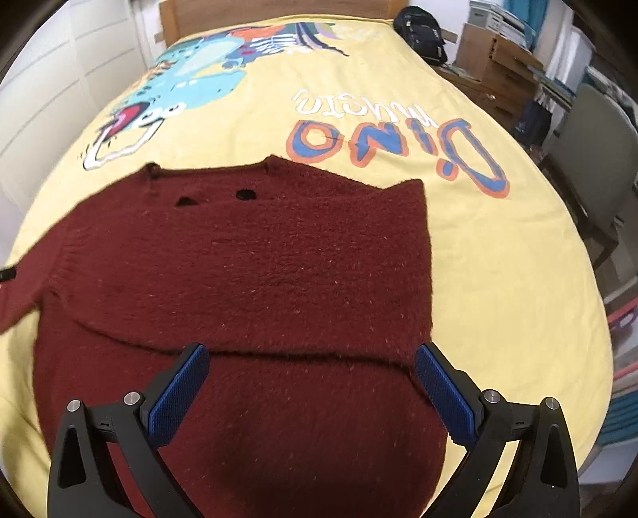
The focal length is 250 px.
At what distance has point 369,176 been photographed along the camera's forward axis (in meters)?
0.270

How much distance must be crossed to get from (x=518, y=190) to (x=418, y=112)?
243 millimetres

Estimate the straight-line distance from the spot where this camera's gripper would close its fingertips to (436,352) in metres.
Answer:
0.063

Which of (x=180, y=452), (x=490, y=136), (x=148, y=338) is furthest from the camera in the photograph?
(x=490, y=136)

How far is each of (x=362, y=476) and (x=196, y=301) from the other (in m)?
0.193

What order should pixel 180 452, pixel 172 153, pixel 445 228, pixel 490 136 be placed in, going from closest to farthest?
1. pixel 180 452
2. pixel 445 228
3. pixel 172 153
4. pixel 490 136

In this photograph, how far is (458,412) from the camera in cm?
6.3

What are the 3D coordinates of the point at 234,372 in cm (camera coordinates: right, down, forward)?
(-6.0, 7.5, 16.8)

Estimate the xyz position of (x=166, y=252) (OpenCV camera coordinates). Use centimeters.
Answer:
(-14.7, -2.1, 21.2)

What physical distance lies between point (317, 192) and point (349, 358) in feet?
0.537

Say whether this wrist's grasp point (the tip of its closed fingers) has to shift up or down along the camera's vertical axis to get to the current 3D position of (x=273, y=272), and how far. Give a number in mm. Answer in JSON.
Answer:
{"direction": "up", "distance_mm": 37}

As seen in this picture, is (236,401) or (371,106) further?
(371,106)

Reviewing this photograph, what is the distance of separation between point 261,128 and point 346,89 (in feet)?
0.811

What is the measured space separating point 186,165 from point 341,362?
313 millimetres

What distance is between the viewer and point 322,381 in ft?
0.550

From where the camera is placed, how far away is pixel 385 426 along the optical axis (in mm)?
150

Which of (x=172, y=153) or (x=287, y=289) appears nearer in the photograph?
(x=287, y=289)

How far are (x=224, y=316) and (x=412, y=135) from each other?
36.7 cm

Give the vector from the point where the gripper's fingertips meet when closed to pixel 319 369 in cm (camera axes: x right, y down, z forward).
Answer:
(0.3, 3.4, 4.3)

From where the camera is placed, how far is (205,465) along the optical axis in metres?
0.131

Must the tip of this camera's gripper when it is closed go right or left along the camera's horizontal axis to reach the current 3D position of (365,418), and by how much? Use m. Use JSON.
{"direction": "right", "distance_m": 0.036}

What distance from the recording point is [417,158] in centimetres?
28.7

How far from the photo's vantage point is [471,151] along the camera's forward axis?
0.322 m

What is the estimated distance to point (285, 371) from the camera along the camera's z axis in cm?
17.1

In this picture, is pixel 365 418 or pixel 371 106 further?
pixel 371 106

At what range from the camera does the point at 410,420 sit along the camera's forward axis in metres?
0.151

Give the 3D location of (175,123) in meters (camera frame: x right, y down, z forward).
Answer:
(-0.273, -0.293, 0.359)
